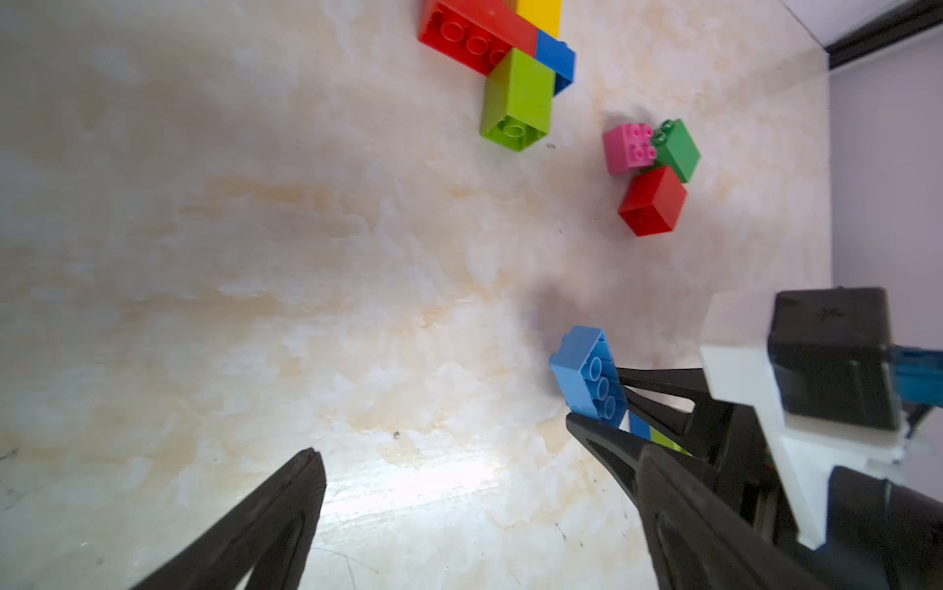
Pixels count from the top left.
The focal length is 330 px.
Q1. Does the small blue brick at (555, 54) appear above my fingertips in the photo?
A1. Yes.

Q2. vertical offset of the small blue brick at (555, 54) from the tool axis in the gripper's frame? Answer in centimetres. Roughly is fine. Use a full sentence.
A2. The TCP, moving up or down in the gripper frame to center on the small blue brick at (555, 54), needs to go 11 cm up.

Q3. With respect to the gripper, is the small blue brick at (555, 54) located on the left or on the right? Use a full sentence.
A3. The lateral correction needed for the small blue brick at (555, 54) is to the right.

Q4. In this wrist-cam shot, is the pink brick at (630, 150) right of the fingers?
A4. Yes.

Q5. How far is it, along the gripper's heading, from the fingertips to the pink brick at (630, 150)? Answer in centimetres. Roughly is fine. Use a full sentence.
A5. Ignoring sideways offset, the pink brick at (630, 150) is ahead of the fingertips along the tool axis by 21 cm.

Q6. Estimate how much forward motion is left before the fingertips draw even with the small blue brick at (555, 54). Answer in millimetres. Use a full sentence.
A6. In the pointing direction, the distance still to close between the jaws and the small blue brick at (555, 54) is 178 mm.

